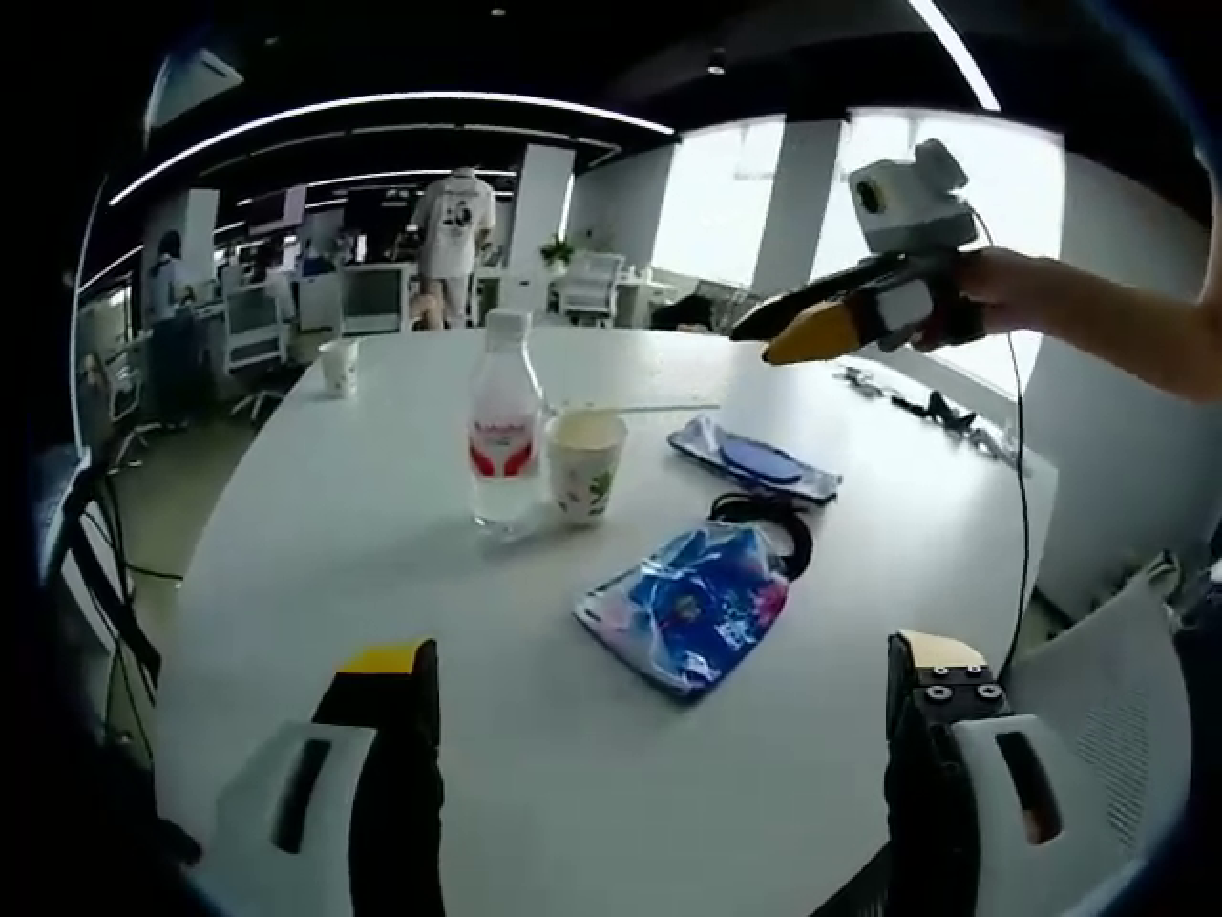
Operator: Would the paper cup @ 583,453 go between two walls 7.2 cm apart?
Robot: yes
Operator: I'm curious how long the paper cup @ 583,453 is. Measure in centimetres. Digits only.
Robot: 10
